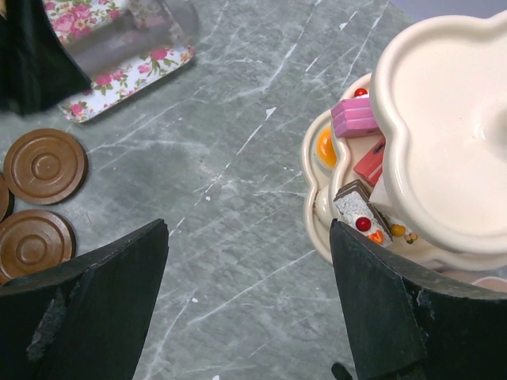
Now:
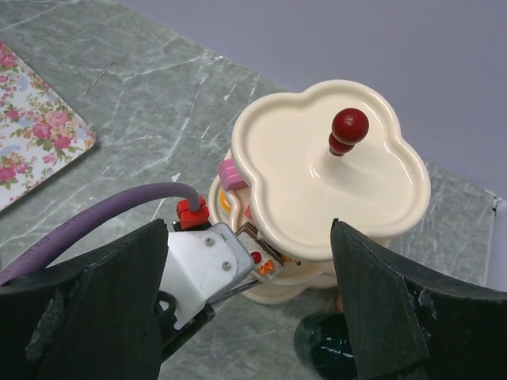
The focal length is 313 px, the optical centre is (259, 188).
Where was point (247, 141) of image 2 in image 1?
[395, 77]
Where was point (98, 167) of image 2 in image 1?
[191, 86]
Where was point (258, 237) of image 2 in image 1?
[370, 200]
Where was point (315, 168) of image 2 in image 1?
[484, 129]
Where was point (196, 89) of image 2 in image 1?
[310, 11]
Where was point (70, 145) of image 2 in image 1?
[166, 57]
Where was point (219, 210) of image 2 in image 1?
[313, 158]
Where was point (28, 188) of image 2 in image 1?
[121, 96]
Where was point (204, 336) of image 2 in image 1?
[272, 287]
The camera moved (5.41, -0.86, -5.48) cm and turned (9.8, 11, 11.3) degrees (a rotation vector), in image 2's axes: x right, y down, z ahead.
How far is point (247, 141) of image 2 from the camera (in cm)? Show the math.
In image 1: (395, 77)
Lens distortion: small
Corrected for the turn = (395, 77) rotated by (-9.8, -11, -11.3) degrees = (307, 122)
Disparity in x = 307 − 247 = 60 px
Pixels from centre = 307 − 259 = 48 px
Depth = (focal length × move right − pixels from centre × move ahead) / disparity = (313 × 5.41 − 48 × (-5.48)) / 60 = (1693.33 − (-263.04)) / 60 = 1956.37 / 60 = 32.6 cm
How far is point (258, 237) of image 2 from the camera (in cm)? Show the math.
In image 1: (370, 200)
Lens distortion: small
Corrected for the turn = (370, 200) rotated by (-9.8, -11, -11.3) degrees = (313, 237)
Disparity in x = 313 − 258 = 55 px
Pixels from centre = 313 − 259 = 54 px
Depth = (focal length × move right − pixels from centre × move ahead) / disparity = (313 × 5.41 − 54 × (-5.48)) / 55 = (1693.33 − (-295.92)) / 55 = 1989.25 / 55 = 36.2 cm
